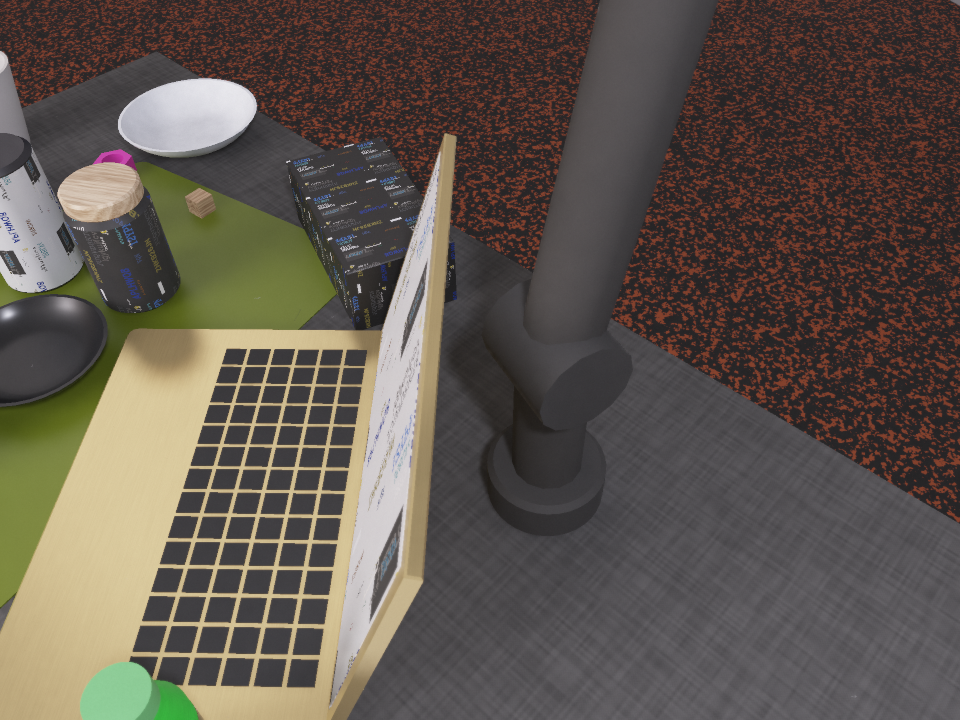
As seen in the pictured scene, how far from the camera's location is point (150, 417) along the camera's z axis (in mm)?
609

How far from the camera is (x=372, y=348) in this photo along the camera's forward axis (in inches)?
25.72

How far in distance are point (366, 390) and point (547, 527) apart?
176 millimetres

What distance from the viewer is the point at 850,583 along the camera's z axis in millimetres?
529

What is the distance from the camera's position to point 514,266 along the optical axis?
0.736m

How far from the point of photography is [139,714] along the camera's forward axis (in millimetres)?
355

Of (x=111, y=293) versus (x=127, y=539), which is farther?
(x=111, y=293)

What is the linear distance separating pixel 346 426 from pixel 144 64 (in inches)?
24.86

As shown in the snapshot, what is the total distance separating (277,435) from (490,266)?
250 mm

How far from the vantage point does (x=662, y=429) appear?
613 mm

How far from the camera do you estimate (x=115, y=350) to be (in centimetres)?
67.2

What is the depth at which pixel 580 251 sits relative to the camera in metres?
0.402

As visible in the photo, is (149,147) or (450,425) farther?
(149,147)

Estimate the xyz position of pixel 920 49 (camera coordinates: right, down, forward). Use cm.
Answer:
(143.6, -101.2, 270.7)

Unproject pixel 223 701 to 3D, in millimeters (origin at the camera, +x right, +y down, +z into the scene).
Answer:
(-145, 193, 470)

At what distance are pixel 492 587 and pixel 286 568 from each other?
13.1 cm

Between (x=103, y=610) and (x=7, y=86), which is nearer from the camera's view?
(x=103, y=610)
